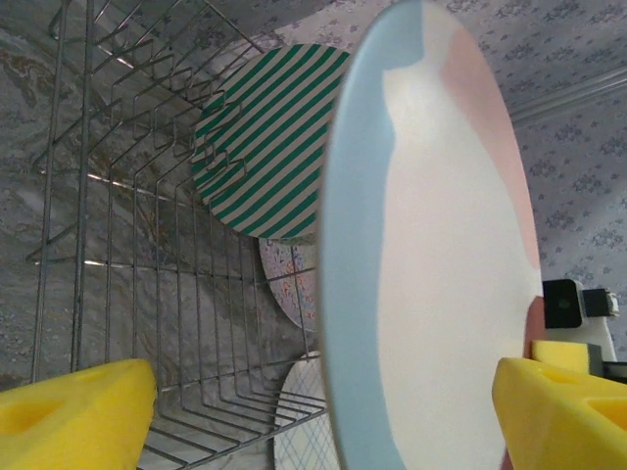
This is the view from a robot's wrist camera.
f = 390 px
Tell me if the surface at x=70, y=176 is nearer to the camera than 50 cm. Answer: Yes.
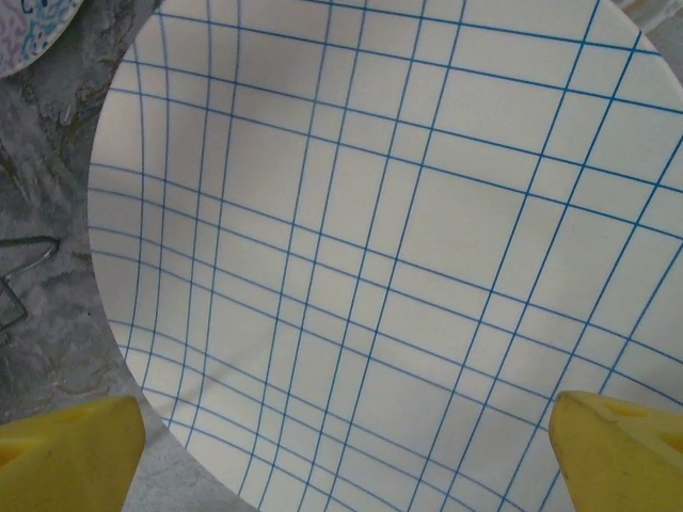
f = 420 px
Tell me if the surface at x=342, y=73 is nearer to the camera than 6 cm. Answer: No.
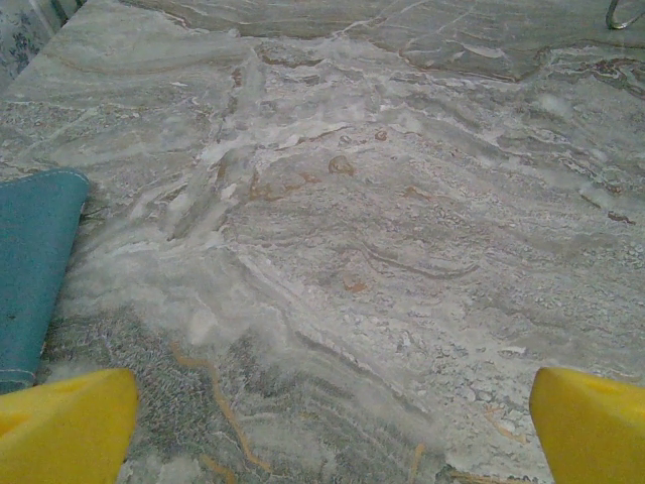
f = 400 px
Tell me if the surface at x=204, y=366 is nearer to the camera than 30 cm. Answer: Yes.
